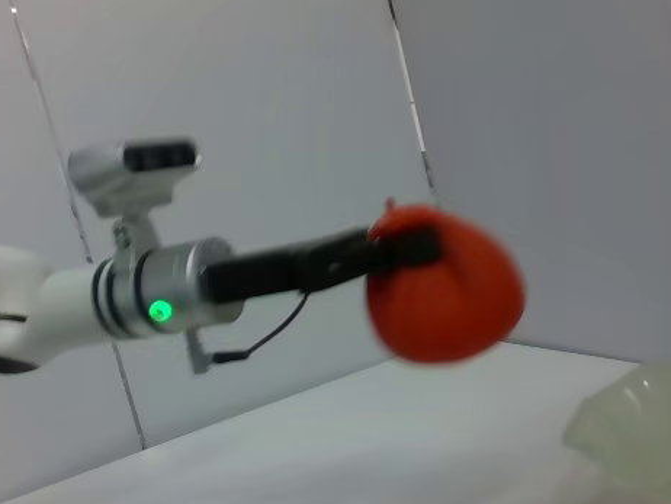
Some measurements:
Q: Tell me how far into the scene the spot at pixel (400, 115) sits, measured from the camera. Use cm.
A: 102.7
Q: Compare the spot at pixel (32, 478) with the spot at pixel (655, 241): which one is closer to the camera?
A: spot at pixel (655, 241)
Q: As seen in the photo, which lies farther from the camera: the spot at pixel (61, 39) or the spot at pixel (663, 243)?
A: spot at pixel (61, 39)
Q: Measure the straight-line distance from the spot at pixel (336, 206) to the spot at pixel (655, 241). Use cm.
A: 36.8
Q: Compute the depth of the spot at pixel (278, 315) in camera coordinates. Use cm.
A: 97.7
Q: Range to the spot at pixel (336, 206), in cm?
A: 100.0
